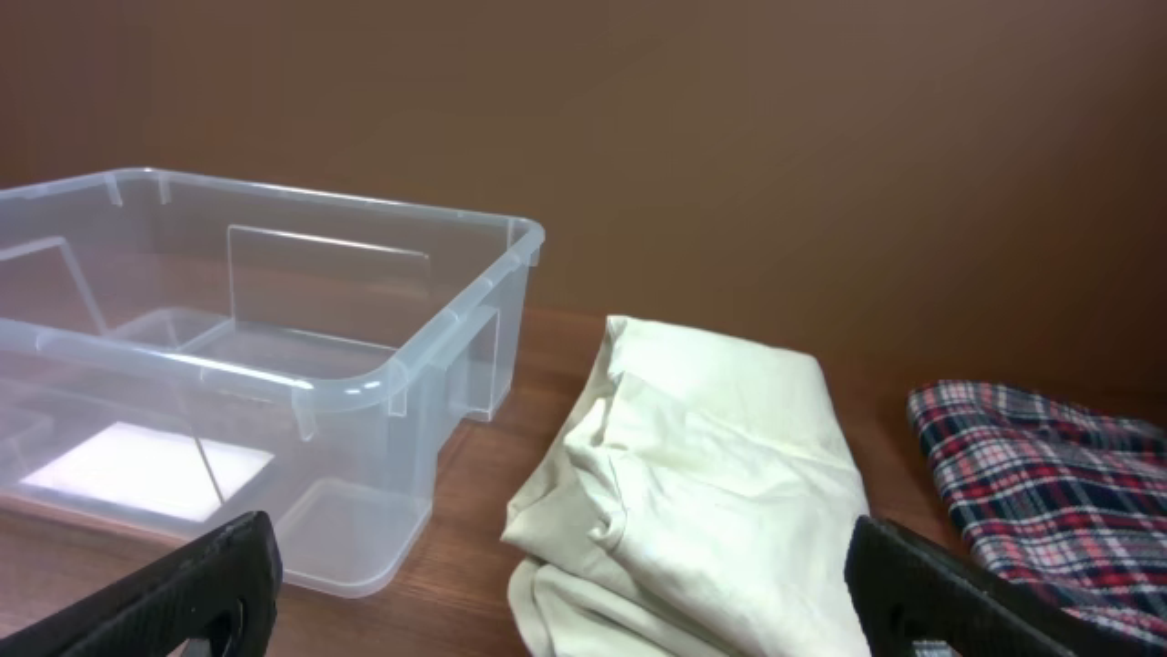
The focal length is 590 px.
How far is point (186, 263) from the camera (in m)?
0.534
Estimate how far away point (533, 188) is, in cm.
59.1
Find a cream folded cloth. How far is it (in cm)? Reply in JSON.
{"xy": [702, 482], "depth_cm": 29.5}
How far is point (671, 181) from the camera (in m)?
0.562
